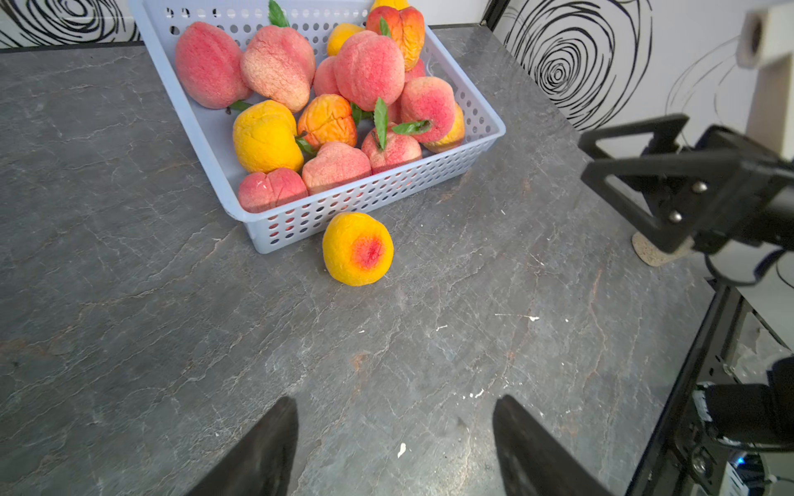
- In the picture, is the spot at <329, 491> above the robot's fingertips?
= no
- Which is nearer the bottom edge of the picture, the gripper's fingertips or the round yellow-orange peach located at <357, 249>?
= the gripper's fingertips
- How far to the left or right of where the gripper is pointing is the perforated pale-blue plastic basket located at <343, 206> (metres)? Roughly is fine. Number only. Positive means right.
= -0.05
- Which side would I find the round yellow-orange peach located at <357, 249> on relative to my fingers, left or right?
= left
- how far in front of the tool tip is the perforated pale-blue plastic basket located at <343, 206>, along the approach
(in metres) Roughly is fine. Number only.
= 0.21
